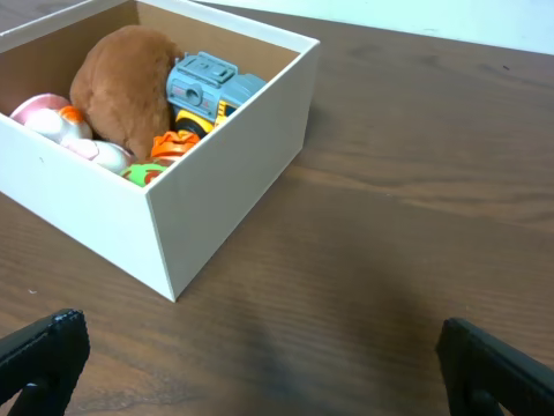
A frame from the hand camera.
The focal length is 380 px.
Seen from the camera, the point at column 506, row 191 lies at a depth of 0.336 m.
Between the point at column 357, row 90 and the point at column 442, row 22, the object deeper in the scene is the point at column 442, row 22.
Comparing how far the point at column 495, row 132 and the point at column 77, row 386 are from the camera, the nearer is the point at column 77, row 386.
